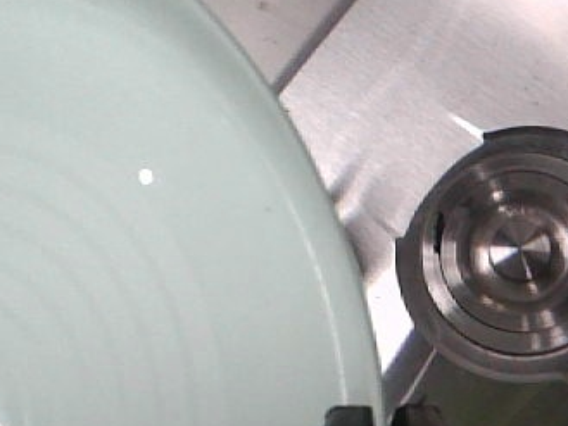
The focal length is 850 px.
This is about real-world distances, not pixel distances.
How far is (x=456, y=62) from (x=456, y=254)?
114 millimetres

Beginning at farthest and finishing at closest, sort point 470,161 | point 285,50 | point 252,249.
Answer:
point 285,50 > point 470,161 > point 252,249

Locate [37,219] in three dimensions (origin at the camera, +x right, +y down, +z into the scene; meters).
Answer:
(-0.044, 0.002, 0.159)

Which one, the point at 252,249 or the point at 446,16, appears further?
the point at 446,16

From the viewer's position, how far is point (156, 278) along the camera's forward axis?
0.15 meters

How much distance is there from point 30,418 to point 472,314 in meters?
0.32

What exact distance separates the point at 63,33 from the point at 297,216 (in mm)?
54

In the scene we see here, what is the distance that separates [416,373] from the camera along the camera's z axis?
442mm

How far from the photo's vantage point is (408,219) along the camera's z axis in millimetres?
470

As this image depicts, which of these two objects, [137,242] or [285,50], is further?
[285,50]

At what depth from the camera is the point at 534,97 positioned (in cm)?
46.1

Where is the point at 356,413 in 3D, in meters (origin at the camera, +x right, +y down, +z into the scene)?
(0.010, 0.027, 0.110)

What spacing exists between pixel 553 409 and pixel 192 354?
0.31m

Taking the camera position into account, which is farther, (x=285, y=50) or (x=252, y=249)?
(x=285, y=50)

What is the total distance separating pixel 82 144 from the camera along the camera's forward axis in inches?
6.10

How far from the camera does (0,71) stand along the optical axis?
16.1 cm

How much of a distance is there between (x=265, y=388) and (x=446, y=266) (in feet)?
1.07

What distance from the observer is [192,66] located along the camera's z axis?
0.14m

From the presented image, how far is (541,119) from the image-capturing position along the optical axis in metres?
0.46

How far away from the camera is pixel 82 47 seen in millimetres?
153

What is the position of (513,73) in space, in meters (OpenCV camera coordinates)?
(0.130, -0.079, 0.469)

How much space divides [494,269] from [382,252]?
0.06 meters

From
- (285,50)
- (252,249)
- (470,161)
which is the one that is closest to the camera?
(252,249)
